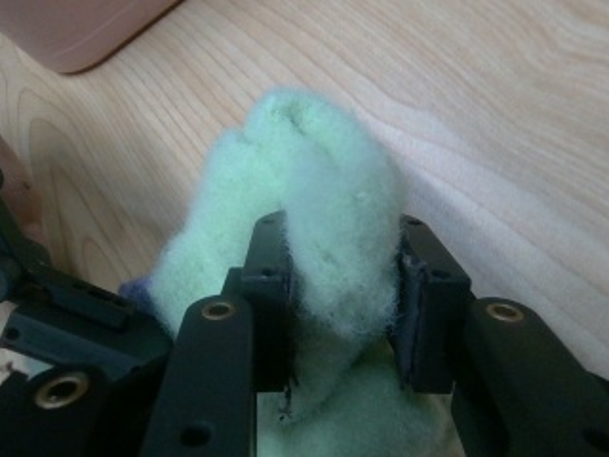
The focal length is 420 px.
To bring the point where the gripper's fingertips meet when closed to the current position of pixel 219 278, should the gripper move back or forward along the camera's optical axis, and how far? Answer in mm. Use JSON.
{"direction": "back", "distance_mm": 21}

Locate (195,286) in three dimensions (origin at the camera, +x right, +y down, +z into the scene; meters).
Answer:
(-0.025, 0.013, 0.093)

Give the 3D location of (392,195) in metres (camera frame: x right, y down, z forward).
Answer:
(0.018, -0.007, 0.085)

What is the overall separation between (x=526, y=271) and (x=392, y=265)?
0.055m

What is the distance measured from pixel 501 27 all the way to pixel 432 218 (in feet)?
0.266

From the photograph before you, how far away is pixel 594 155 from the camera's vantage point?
125 millimetres

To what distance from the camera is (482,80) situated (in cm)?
14.6

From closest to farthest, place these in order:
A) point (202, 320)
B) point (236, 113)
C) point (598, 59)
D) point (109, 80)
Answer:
point (202, 320) < point (598, 59) < point (236, 113) < point (109, 80)

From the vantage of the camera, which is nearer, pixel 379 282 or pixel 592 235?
pixel 379 282

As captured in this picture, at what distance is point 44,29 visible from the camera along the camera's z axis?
0.185m

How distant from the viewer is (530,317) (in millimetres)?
68

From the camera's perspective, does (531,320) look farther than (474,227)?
No

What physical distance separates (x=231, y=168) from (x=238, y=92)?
9.6 centimetres

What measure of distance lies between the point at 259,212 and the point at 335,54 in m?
0.107

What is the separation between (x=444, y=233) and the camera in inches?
5.01

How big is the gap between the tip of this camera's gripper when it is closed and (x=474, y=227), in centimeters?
4.7

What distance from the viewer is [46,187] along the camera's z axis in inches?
7.28

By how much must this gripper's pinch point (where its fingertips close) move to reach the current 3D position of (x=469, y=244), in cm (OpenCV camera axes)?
(4.2, -0.2, 1.1)

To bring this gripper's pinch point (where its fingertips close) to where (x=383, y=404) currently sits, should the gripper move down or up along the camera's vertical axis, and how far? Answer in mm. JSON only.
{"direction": "down", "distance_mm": 29}

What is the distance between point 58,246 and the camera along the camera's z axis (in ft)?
0.552

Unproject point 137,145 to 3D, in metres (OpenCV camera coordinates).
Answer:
(-0.073, -0.036, 0.179)

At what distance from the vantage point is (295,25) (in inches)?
7.20

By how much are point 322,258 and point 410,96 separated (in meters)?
0.097

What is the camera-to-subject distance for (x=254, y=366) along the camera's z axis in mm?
58

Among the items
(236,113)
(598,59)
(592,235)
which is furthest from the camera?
(236,113)

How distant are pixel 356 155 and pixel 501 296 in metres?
0.064

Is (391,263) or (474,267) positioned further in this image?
(474,267)
